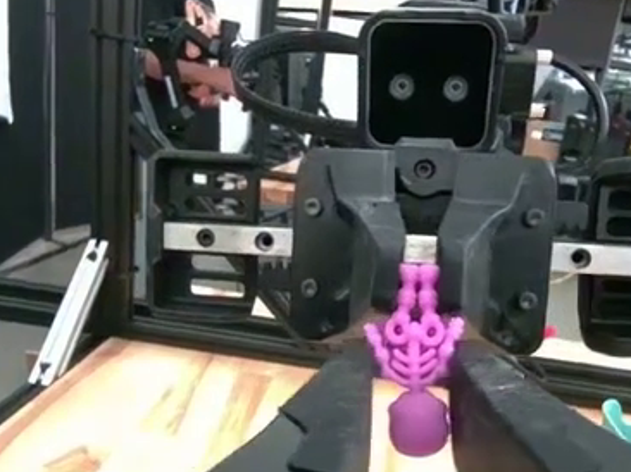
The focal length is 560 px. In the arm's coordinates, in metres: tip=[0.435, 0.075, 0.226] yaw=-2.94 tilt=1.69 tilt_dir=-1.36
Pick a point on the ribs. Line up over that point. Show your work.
Ribs: at (414, 340)
Where the gripper would land: (418, 372)
Gap right in the image ~ -0.002 m
Gap up in the image ~ -0.002 m
Image right, in the arm's axes = (cos(yaw), sin(yaw)) = (cos(-2.94), sin(-2.94)) = (-0.980, -0.200)
Image up, in the arm's axes = (-sin(yaw), cos(yaw)) = (0.200, -0.980)
Move = gap right * image right + gap up * image up = -0.002 * (-0.980, -0.200) + (-0.002) * (0.200, -0.980) = (0.002, 0.002) m
Goal = tip + move = (0.435, 0.075) + (0.002, 0.002) = (0.437, 0.077) m
Length of the move = sqrt(0.002**2 + 0.002**2) = 0.003 m
Already lined up (within 0.02 m)? 0.003 < 0.02, so yes
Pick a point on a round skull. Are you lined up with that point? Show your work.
Round skull: at (418, 422)
Where the gripper would land: (418, 372)
Gap right in the image ~ 0.000 m
Gap up in the image ~ -0.010 m
Image right, in the arm's axes = (cos(yaw), sin(yaw)) = (cos(-2.94), sin(-2.94)) = (-0.980, -0.200)
Image up, in the arm's axes = (-sin(yaw), cos(yaw)) = (0.200, -0.980)
Move = gap right * image right + gap up * image up = 0.000 * (-0.980, -0.200) + (-0.010) * (0.200, -0.980) = (-0.002, 0.010) m
Goal = tip + move = (0.435, 0.075) + (-0.002, 0.010) = (0.433, 0.085) m
Length of the move = sqrt((-0.002)**2 + 0.010**2) = 0.010 m
Lined up (within 0.02 m)? 0.010 < 0.02, so yes
